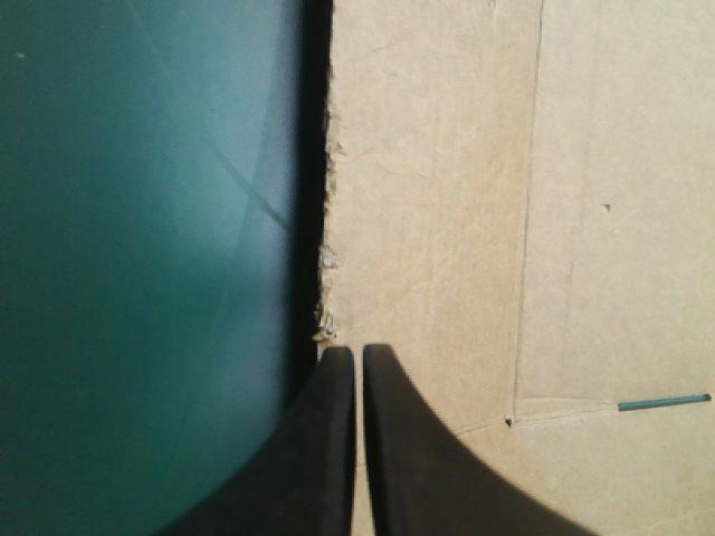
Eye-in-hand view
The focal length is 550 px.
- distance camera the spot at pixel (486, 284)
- 8.5 inches.
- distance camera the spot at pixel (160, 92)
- 7.3 inches.
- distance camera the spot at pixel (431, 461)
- 2.9 inches.
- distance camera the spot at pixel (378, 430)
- 3.4 inches.
